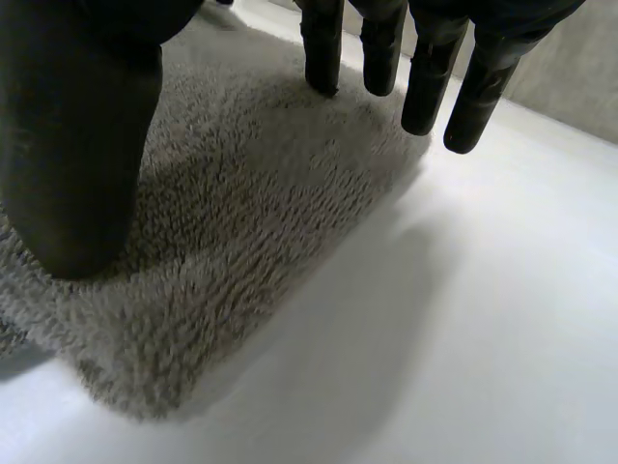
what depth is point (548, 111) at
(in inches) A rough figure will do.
20
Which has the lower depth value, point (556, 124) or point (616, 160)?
point (616, 160)
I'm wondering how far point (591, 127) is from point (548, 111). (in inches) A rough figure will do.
2
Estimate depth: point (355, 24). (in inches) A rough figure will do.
26
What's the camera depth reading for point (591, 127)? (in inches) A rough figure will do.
19
